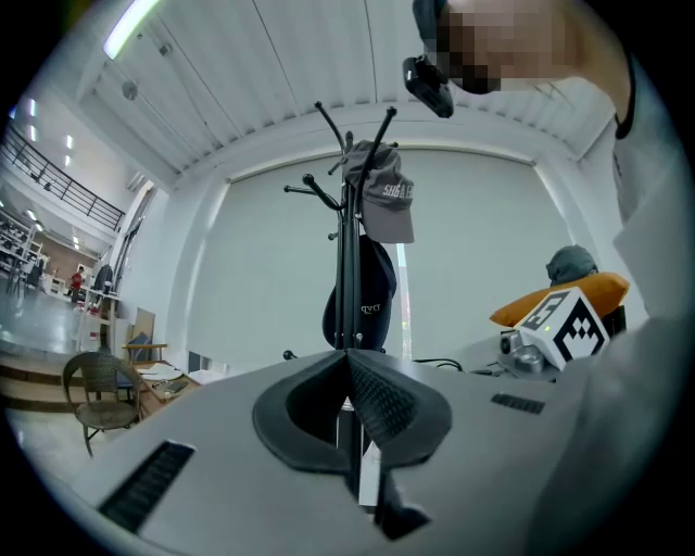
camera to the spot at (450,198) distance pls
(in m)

1.024 m

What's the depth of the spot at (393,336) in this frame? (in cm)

83.2 cm

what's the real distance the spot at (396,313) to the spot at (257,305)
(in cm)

88.5 cm

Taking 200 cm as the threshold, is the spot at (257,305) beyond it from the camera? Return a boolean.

False

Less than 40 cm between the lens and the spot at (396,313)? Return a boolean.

False

